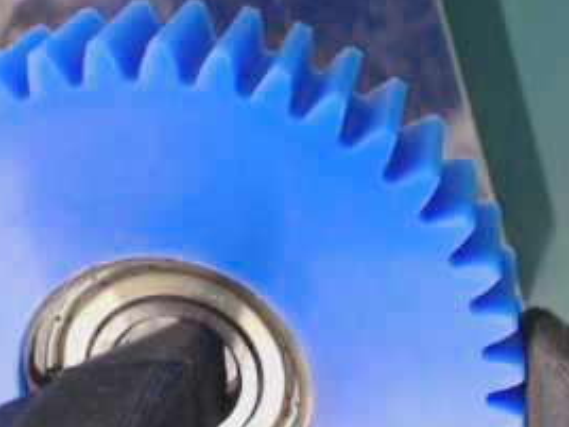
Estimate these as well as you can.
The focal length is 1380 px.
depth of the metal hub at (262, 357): Maybe 157 millimetres.
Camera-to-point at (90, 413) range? Approximately 115 millimetres.
